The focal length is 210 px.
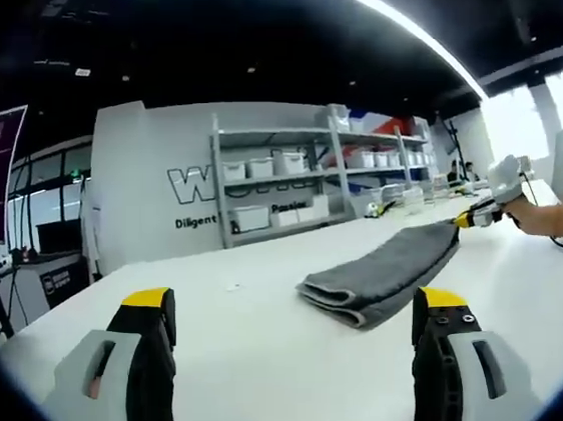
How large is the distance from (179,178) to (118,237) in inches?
43.46

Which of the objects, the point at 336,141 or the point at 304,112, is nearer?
the point at 336,141

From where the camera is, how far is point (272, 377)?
5.79 inches

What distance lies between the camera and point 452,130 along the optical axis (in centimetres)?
152.6

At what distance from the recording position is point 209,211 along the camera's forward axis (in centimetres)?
257.0

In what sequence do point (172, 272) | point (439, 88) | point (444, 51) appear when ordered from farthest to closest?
point (439, 88) > point (444, 51) > point (172, 272)

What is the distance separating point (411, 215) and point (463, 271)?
2.582 ft

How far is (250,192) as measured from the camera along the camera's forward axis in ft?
9.168

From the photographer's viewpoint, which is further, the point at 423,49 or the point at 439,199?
the point at 423,49

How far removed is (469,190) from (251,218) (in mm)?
2147

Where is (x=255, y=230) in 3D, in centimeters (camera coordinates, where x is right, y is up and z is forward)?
(-27.9, -21.9, 230.7)

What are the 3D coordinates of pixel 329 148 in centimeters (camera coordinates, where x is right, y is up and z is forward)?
(77.8, 101.8, 333.3)

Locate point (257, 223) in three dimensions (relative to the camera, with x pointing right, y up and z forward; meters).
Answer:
(-0.270, -0.149, 2.427)

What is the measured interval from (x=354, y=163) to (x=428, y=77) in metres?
2.382

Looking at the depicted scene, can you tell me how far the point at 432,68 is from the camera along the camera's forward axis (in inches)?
93.70

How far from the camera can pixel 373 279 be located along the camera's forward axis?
261 mm

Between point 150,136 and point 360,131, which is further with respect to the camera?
point 360,131

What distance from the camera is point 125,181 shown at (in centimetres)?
209.3

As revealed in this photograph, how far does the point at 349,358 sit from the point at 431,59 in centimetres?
404.6

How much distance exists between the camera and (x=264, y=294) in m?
0.363

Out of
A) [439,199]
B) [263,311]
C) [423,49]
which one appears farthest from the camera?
[423,49]

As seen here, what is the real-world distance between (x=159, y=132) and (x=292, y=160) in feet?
5.873

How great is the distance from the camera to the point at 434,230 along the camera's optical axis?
0.385 metres
